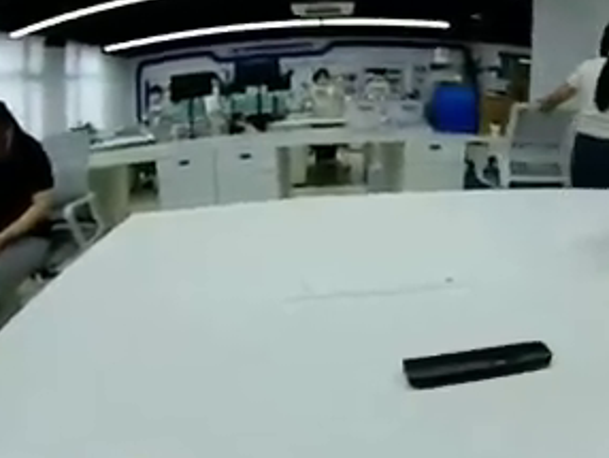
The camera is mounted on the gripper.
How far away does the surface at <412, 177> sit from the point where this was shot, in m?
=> It's 2.668 m away.
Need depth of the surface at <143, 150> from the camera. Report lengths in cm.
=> Roughly 265.7 cm.
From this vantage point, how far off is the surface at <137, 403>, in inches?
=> It's 15.8 in away.
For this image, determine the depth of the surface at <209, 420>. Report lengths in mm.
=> Somewhere near 372 mm.
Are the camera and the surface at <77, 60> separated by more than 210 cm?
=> yes
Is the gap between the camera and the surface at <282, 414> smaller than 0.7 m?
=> yes
